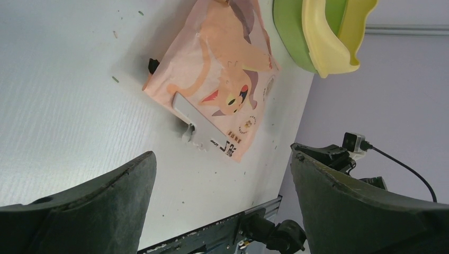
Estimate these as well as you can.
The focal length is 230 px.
Prompt: So how far away from us is the bag located at (217, 67) in this picture? No need to be exact.
Response: 29 centimetres.

